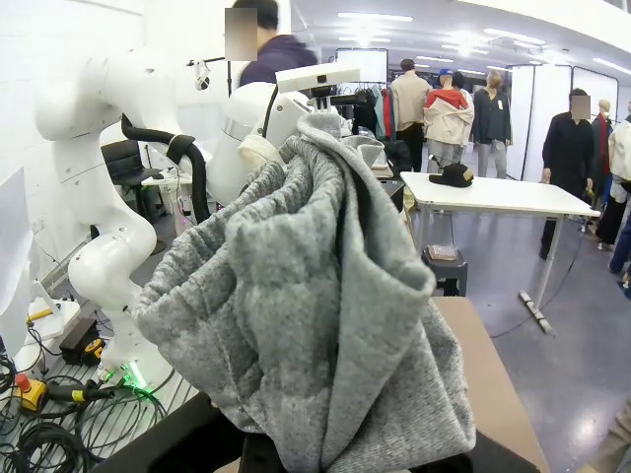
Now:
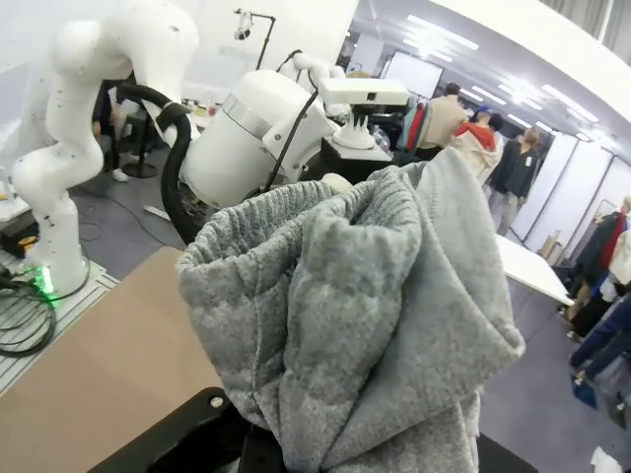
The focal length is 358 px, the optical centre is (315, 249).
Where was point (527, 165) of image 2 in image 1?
[501, 108]
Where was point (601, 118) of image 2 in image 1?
[547, 38]
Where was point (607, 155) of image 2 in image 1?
[566, 69]
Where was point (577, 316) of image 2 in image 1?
[599, 228]
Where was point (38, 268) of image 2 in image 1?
[124, 366]
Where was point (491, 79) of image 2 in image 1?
[433, 43]
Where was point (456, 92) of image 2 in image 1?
[412, 66]
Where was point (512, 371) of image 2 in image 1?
[565, 296]
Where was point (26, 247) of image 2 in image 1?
[96, 352]
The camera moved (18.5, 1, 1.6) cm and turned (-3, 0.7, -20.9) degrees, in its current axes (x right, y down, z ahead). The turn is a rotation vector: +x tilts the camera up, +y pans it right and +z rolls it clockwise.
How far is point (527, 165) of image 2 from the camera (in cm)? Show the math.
In image 1: (501, 108)
Lens distortion: too large to triangulate
Estimated depth ≈ 373.7 cm
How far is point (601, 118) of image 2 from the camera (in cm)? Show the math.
In image 1: (547, 38)
Lens distortion: too large to triangulate
Estimated depth ≈ 356.3 cm
